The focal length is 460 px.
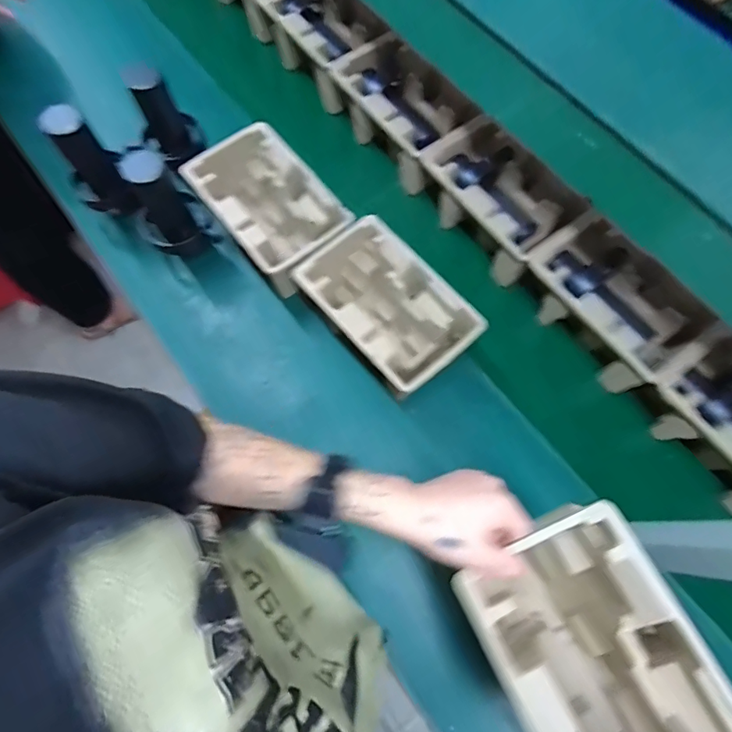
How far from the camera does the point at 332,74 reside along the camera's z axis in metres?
0.746

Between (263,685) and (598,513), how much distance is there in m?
0.285

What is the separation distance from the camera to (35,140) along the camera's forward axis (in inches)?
34.50

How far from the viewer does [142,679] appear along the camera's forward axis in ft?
0.636

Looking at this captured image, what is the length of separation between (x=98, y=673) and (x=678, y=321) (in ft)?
2.309

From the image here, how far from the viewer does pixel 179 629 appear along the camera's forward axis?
222mm

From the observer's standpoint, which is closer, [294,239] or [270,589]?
[270,589]

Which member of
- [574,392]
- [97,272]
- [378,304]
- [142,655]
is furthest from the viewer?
[97,272]

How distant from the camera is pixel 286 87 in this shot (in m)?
0.966

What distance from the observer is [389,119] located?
70.8 cm

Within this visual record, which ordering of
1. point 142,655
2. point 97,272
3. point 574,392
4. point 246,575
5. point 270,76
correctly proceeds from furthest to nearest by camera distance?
point 97,272 → point 270,76 → point 574,392 → point 246,575 → point 142,655

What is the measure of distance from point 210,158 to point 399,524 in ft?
1.955

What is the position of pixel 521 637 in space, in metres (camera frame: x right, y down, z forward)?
(0.145, 0.253, 0.433)

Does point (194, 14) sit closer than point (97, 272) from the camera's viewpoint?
Yes

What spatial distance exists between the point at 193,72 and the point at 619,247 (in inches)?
37.84

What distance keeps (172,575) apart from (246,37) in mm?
1133

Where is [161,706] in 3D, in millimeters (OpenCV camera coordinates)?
(-86, 143, 194)

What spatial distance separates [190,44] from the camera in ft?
3.612

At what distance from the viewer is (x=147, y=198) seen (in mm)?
690

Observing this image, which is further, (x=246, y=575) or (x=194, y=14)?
(x=194, y=14)

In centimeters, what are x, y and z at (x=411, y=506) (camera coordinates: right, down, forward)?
(3.8, 11.6, 38.2)

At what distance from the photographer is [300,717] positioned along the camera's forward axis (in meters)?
0.270

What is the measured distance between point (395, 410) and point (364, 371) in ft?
0.236
